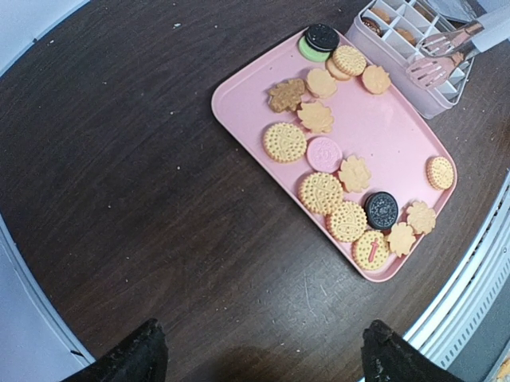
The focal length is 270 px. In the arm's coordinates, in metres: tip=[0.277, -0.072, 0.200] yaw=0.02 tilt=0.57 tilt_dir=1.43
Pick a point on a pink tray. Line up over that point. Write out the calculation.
Pink tray: at (379, 129)
Where the gripper would land: (246, 273)
Error right in the picture ~ 0.171 m
Error up in the picture ~ 0.176 m
Picture right, in the arm's axes = (cos(yaw), sin(yaw)) = (cos(0.02), sin(0.02)) = (1.000, 0.020)
Picture up, in the arm's axes = (-sin(yaw), cos(yaw)) = (-0.020, 1.000)
Move = error right * picture right + error up * picture up = 0.171 * (1.000, 0.020) + 0.176 * (-0.020, 1.000) = (0.167, 0.179) m
Goal = tip + move = (0.277, -0.072) + (0.167, 0.179) = (0.444, 0.107) m
Length of the move = sqrt(0.167**2 + 0.179**2) = 0.245 m
Already lined up (within 0.02 m)? 0.245 >= 0.02, so no
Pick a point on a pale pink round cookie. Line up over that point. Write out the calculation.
Pale pink round cookie: at (323, 151)
Where the gripper would land: (246, 273)
Error right in the picture ~ 0.086 m
Error up in the picture ~ 0.136 m
Picture right, in the arm's axes = (cos(yaw), sin(yaw)) = (cos(0.02), sin(0.02)) = (1.000, 0.020)
Picture up, in the arm's axes = (-sin(yaw), cos(yaw)) = (-0.020, 1.000)
Move = error right * picture right + error up * picture up = 0.086 * (1.000, 0.020) + 0.136 * (-0.020, 1.000) = (0.083, 0.138) m
Goal = tip + move = (0.277, -0.072) + (0.083, 0.138) = (0.360, 0.066) m
Length of the move = sqrt(0.083**2 + 0.138**2) = 0.161 m
Already lined up (within 0.02 m)? 0.161 >= 0.02, so no
